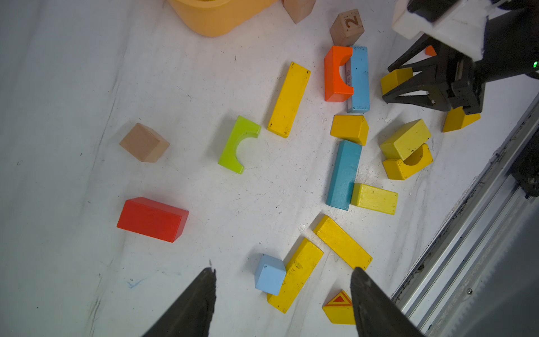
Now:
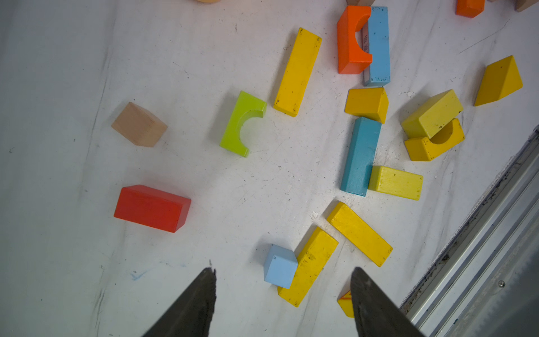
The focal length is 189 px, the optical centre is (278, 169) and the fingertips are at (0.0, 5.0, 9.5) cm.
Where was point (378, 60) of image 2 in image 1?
[359, 91]
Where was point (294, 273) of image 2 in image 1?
[282, 281]
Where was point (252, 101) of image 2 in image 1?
[248, 125]
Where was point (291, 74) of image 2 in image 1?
[283, 101]
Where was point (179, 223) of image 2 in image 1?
[178, 233]
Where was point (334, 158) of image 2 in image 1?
[321, 175]
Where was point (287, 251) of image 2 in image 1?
[277, 261]
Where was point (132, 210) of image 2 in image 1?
[134, 221]
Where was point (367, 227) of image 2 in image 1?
[349, 238]
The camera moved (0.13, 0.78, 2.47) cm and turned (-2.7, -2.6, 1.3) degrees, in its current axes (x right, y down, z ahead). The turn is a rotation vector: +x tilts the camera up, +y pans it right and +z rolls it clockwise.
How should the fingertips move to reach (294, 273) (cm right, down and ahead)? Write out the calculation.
In image 1: (282, 281)
Lens distortion: small
Corrected for the turn = (282, 281) rotated by (2.7, 2.6, -1.3) degrees = (293, 269)
Disparity in y = 269 − 273 = -4 px, too small to triangulate
Depth by eye ≈ 21.3 cm
Right of the camera ≈ 1.8 cm
Down from the camera ≈ 11.0 cm
From the fingertips = (right, down, depth) − fingertips = (1.8, 11.0, 21.3) − (0.0, 5.0, 9.5) = (1.8, 6.0, 11.8) cm
Is that point where the fingertips would close? no
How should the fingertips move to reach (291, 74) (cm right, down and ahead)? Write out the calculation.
In image 1: (283, 101)
Lens distortion: small
Corrected for the turn = (283, 101) rotated by (2.7, 2.6, -1.3) degrees = (290, 90)
Disparity in y = 90 − 74 = 16 px
Pixels from centre = 90 − 169 = -79 px
Depth = (focal length × move down − pixels from centre × move ahead) ÷ disparity = (189 × 0.78 − (-79) × 2.47) ÷ 16 = (147.42 − (-195.13)) ÷ 16 = 342.55 ÷ 16 = 21.4 cm
Right of the camera ≈ 1.5 cm
Down from the camera ≈ -10.0 cm
From the fingertips = (right, down, depth) − fingertips = (1.5, -10.0, 21.4) − (0.0, 5.0, 9.5) = (1.5, -15.0, 11.9) cm
Is that point where the fingertips would close? no
